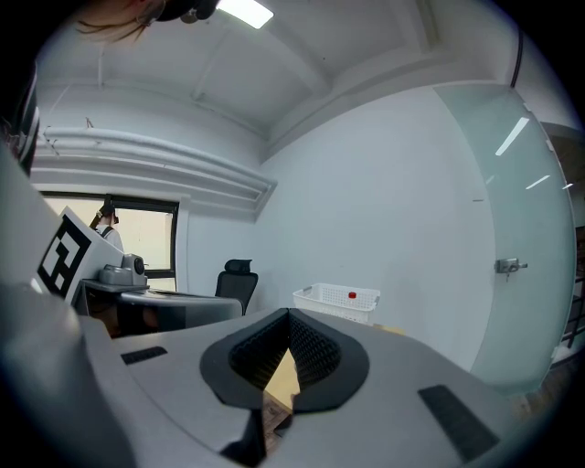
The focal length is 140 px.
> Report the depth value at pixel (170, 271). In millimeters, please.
It's roughly 1328 mm from the lens.
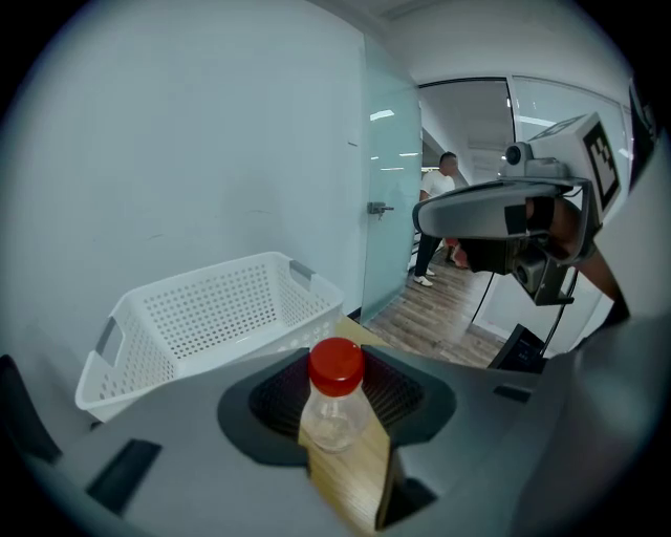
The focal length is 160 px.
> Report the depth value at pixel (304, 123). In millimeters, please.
It's roughly 614 mm from the lens.
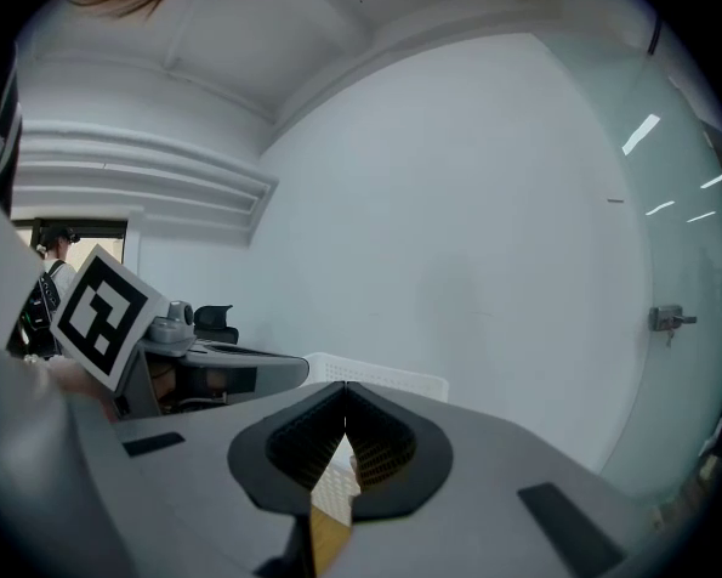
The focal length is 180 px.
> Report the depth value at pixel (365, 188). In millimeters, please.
It's roughly 851 mm from the lens.
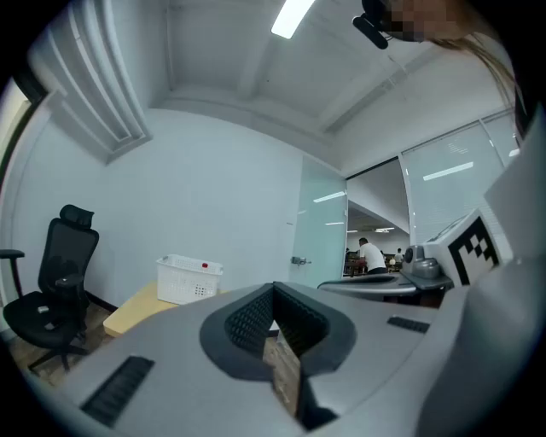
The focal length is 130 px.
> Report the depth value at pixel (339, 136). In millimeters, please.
It's roughly 2180 mm from the lens.
